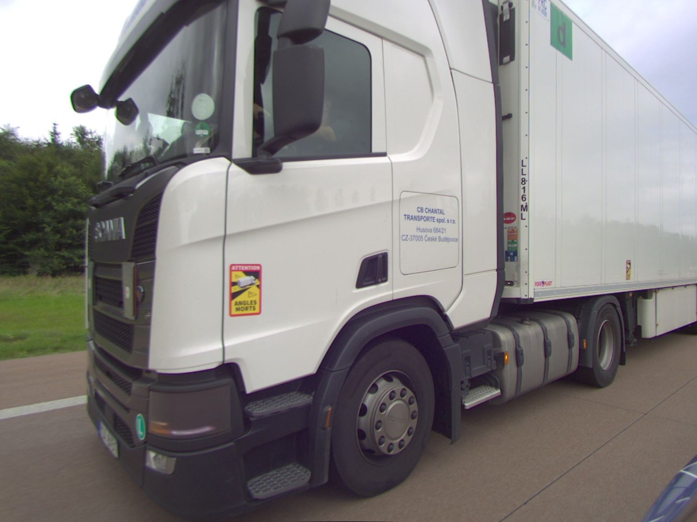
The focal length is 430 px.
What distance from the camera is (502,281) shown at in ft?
11.8

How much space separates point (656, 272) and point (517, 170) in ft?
13.1

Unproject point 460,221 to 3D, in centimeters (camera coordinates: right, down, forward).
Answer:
(84, -29, 324)

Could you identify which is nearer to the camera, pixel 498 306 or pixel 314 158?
pixel 314 158

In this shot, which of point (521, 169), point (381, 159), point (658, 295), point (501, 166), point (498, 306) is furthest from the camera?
point (658, 295)

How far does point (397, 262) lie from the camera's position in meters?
2.83

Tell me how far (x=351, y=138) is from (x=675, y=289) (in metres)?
7.26

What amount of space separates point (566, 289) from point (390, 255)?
254 centimetres

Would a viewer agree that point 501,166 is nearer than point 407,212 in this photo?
No

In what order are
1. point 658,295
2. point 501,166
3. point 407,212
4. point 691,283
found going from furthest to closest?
point 691,283, point 658,295, point 501,166, point 407,212

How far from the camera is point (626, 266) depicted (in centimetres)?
544

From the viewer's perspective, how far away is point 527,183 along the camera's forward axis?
4.10m

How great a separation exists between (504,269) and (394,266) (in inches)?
51.6

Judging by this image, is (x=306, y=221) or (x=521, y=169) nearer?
(x=306, y=221)

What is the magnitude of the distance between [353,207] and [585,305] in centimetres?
377

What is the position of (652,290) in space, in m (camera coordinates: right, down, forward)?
(4.36, 0.41, 6.22)

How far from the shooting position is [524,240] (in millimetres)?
4115

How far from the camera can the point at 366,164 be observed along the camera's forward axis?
8.67 ft

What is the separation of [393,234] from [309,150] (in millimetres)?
743

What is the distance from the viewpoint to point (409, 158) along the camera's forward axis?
3.06 meters

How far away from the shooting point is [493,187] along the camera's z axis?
355 centimetres

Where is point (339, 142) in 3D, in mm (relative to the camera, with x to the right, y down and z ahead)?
(-53, -664, 2511)

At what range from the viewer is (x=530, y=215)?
406cm
